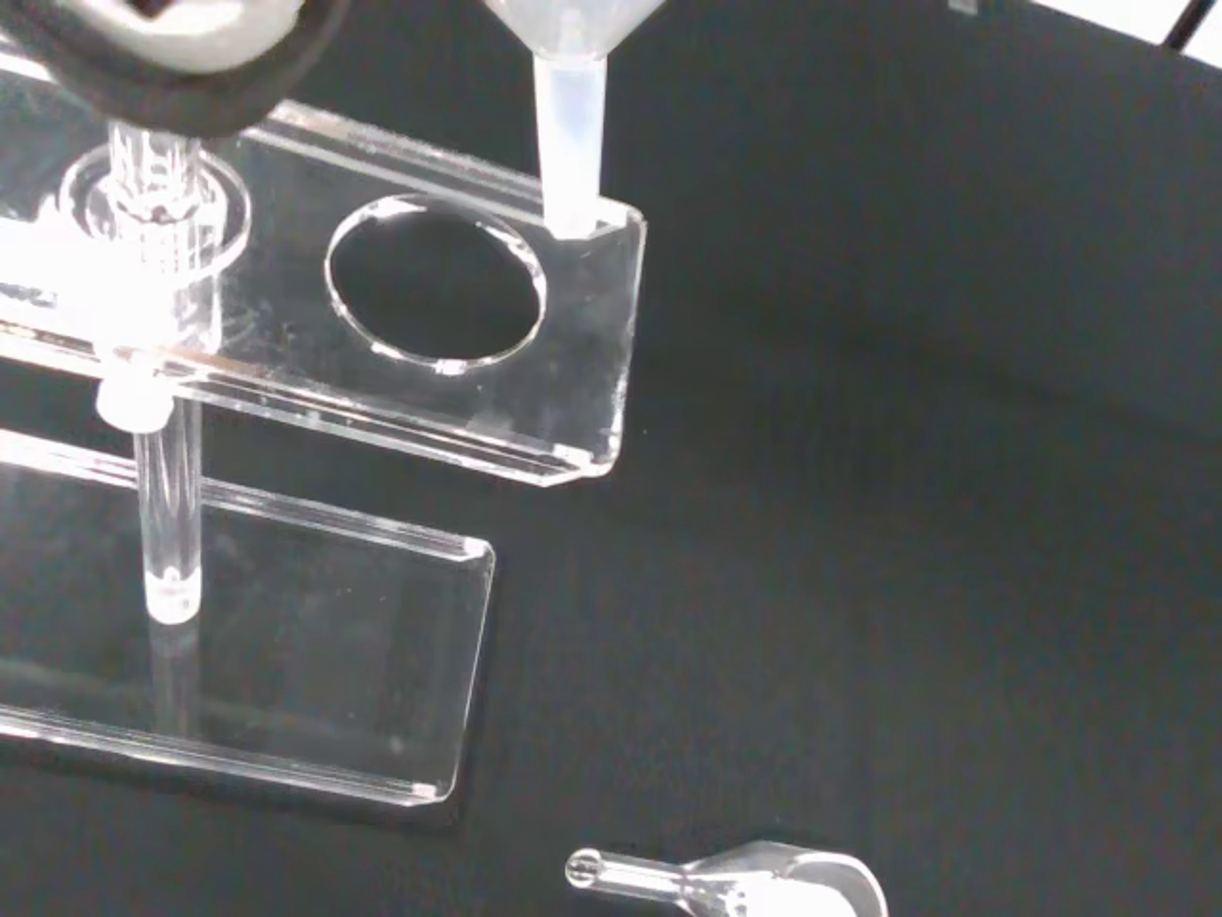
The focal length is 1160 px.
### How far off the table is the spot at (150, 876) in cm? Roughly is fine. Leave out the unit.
0

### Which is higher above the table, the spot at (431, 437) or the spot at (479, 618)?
spot at (431, 437)

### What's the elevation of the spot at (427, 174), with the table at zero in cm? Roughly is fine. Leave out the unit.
19

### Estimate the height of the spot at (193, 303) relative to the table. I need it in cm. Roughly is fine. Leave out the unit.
19

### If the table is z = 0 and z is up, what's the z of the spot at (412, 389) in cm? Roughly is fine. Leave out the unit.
19

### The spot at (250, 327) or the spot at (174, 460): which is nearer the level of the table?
spot at (174, 460)

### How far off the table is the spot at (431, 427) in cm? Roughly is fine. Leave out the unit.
19

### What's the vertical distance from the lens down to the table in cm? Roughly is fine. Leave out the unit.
37

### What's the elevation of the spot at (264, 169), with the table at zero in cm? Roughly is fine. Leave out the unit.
19

